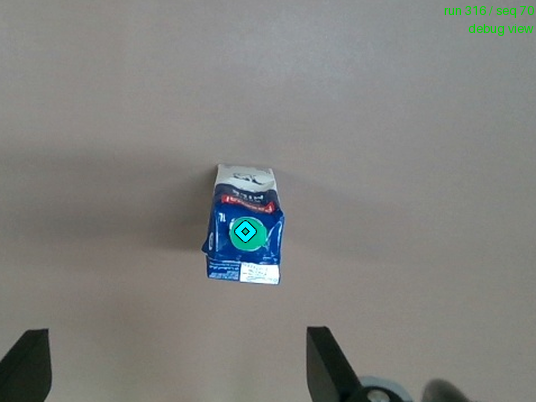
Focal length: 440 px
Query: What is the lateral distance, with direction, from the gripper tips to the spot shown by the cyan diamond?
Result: 0.049 m to the right
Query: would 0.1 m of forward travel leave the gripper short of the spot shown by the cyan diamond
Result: Yes
